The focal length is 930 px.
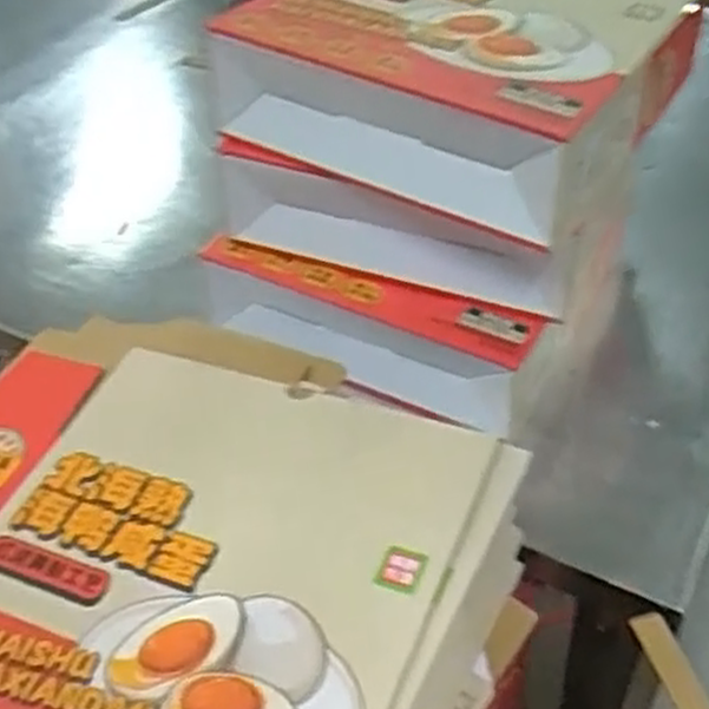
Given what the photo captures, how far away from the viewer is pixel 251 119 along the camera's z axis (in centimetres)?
70.1

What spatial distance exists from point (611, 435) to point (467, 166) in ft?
0.836

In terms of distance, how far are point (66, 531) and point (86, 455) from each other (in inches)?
2.21

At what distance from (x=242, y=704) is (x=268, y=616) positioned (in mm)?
49

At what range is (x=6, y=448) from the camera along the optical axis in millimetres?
629

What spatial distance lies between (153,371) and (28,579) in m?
0.166

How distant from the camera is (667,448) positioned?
2.281 ft

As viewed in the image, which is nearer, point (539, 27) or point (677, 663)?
point (677, 663)

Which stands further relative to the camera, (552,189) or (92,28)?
(92,28)

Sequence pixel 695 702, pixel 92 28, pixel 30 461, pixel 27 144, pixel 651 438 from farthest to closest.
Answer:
pixel 92 28 → pixel 27 144 → pixel 651 438 → pixel 30 461 → pixel 695 702

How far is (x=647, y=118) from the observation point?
698 mm

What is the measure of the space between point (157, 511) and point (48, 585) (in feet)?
0.238

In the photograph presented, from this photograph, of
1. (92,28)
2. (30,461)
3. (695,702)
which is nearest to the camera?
(695,702)

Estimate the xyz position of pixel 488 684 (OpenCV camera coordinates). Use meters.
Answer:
(0.084, 0.206, 0.592)

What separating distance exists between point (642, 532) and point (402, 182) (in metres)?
0.298

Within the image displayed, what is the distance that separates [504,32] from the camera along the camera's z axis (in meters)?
0.651

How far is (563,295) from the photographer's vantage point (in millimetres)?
691

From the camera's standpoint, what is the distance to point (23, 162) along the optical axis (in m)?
1.120

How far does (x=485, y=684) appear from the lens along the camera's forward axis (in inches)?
23.27

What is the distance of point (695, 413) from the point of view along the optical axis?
0.720 m

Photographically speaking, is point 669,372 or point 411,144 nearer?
point 411,144

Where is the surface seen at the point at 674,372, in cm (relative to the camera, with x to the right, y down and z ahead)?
(25.8, 1.4, 74.5)

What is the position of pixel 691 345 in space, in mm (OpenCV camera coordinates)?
(277, -8, 759)
